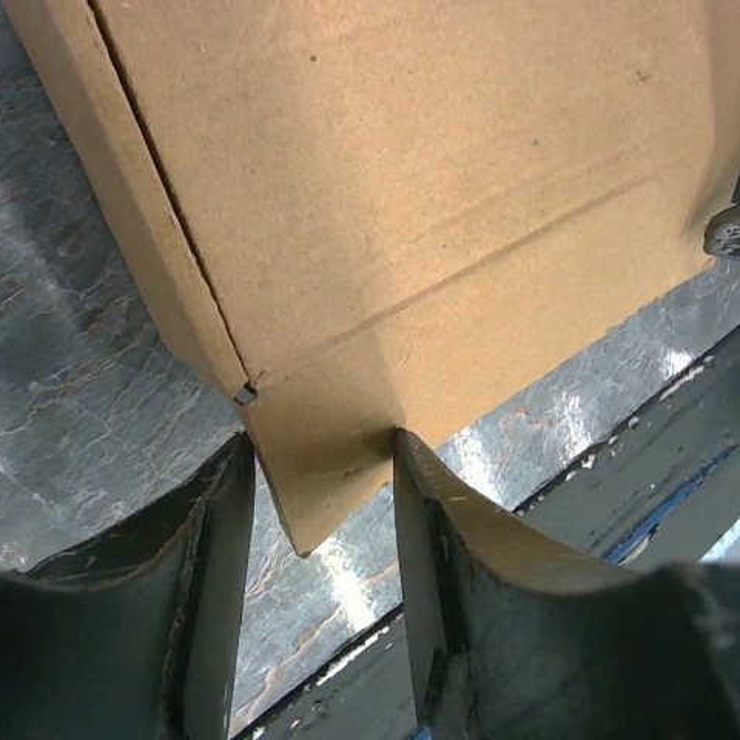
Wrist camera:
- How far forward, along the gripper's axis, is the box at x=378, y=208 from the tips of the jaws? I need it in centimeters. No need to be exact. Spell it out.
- Two centimetres.
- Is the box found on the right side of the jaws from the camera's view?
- Yes.
